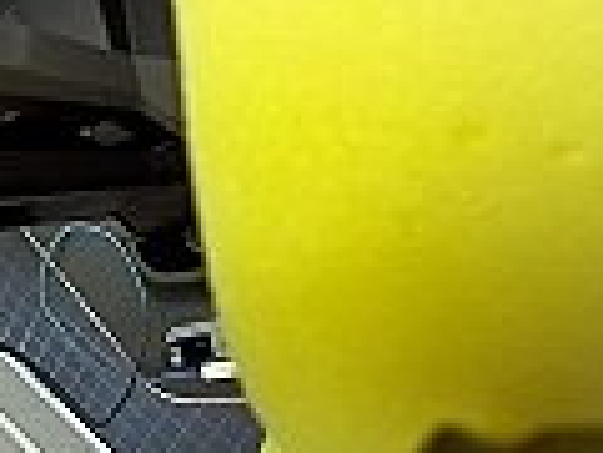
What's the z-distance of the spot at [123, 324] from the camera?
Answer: 50 centimetres
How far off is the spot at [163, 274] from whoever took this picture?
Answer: 44 centimetres
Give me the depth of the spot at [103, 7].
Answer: 49 centimetres
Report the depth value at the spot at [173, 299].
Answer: 47 centimetres
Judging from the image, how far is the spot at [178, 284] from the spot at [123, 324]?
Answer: 10 centimetres
